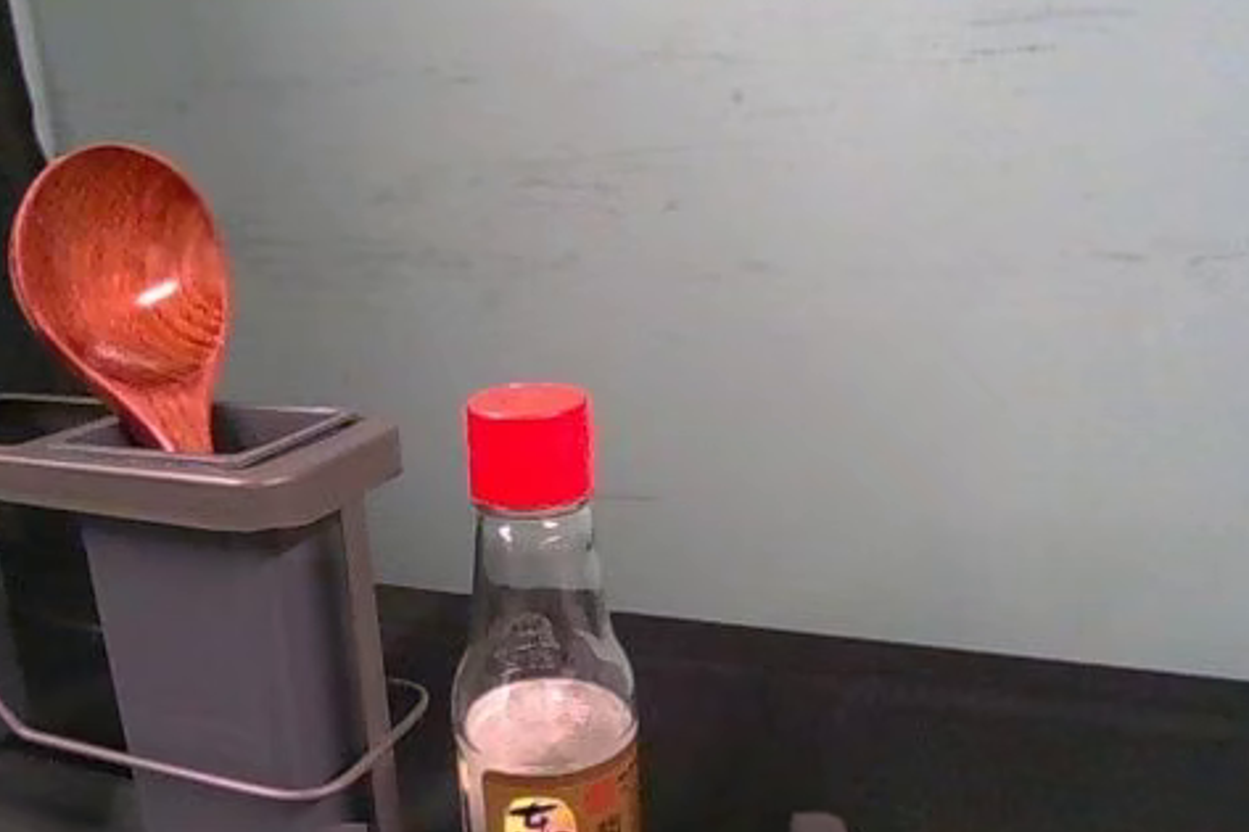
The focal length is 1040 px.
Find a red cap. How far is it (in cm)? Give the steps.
Pixel: (529, 429)
Opposite edges: (470, 449), (591, 444)
Span in pixels = √((591 − 470)² + (449 − 444)²) = 121 px
Physical span ≈ 2.7 cm
Distance from the camera = focal length × physical span ÷ span in pixels = 1040 × 2.7 ÷ 121 = 23.2 cm
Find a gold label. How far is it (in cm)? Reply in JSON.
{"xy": [558, 830], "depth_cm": 25.1}
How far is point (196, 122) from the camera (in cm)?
88.6
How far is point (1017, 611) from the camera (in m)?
0.750
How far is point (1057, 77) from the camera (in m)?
0.640
